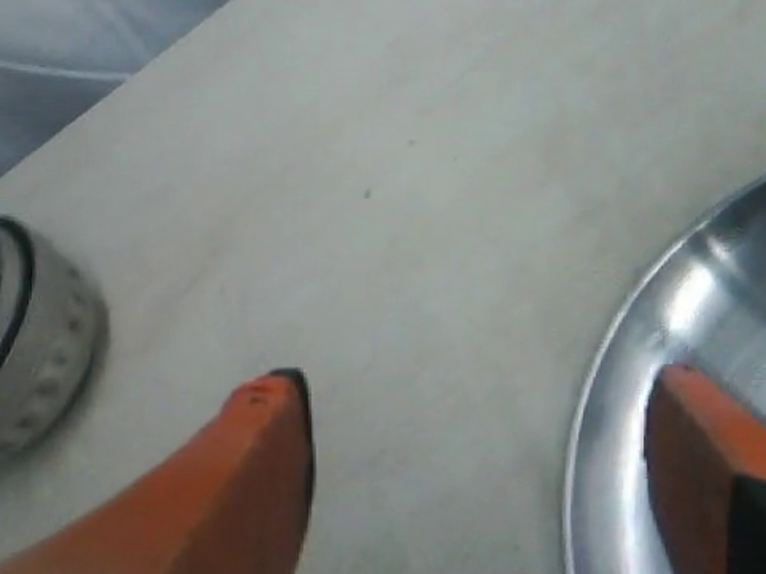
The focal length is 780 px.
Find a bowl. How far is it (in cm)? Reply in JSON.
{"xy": [21, 337], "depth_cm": 36.3}
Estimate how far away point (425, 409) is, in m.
0.32
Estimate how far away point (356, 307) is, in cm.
36.6
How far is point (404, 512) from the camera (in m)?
0.31
